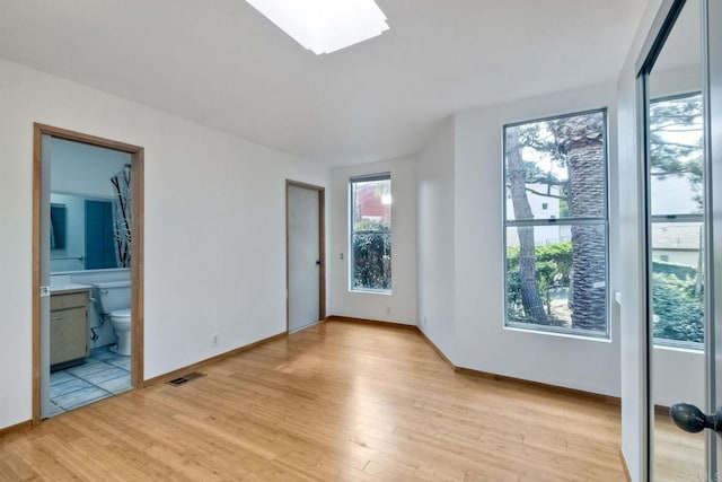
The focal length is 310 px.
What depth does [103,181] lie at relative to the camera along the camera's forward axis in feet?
13.6

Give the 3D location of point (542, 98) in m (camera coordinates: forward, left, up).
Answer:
(2.76, -1.61, 1.27)

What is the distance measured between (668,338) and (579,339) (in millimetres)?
1613

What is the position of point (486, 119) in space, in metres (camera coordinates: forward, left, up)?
(2.99, -1.22, 1.18)

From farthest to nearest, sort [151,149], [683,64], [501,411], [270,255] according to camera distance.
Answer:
[270,255]
[151,149]
[501,411]
[683,64]

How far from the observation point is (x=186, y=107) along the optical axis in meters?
2.95

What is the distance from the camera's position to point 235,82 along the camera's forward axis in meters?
2.47

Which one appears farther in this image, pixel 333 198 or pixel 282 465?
pixel 333 198

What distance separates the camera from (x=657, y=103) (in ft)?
4.22

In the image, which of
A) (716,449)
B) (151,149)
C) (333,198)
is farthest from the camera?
(333,198)

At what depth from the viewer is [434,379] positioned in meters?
2.98

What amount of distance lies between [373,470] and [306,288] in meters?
3.37

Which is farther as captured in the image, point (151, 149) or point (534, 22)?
point (151, 149)

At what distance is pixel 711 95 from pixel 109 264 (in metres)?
5.46

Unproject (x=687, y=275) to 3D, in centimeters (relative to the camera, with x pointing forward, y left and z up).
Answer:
(98, -103, -11)

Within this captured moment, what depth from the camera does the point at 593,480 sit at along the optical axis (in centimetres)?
170

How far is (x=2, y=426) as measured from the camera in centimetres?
209

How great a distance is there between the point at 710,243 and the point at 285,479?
6.77ft

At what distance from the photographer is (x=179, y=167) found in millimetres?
3176

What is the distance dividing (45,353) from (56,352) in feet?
3.87

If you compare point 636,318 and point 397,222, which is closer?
point 636,318

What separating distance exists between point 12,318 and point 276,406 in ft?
6.39

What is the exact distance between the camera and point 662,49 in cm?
124
